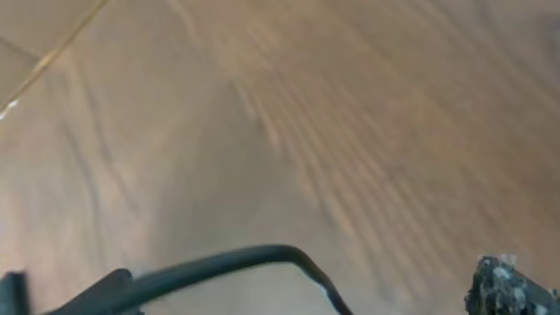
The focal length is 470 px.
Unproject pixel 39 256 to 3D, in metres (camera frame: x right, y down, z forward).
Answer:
(-0.325, 0.134, 0.646)

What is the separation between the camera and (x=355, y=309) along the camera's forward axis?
38.3cm

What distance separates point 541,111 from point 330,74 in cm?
20.5

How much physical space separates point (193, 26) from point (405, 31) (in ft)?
1.04

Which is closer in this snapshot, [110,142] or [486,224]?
[486,224]

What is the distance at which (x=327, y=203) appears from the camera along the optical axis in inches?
17.01

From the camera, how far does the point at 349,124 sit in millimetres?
451

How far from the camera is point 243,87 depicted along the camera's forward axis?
549 millimetres

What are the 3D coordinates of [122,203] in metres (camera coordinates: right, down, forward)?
(-0.196, 0.056, 0.592)

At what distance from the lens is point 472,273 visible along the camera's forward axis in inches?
13.59

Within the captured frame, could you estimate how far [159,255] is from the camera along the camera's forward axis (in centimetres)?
52.3

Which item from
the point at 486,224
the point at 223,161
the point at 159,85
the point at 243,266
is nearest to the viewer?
the point at 486,224

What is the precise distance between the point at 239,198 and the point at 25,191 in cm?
41.9

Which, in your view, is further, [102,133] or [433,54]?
[102,133]

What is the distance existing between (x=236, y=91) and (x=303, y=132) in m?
0.12

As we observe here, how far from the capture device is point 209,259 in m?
0.48

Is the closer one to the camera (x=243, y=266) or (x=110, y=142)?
(x=243, y=266)

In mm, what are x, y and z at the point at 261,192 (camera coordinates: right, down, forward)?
(-19, 36, 478)

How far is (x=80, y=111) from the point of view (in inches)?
28.59

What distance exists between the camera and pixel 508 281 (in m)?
0.08

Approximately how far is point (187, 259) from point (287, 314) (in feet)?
0.45

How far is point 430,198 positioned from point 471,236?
44 mm

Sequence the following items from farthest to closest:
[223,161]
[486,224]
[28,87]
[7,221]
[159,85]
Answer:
1. [28,87]
2. [7,221]
3. [159,85]
4. [223,161]
5. [486,224]
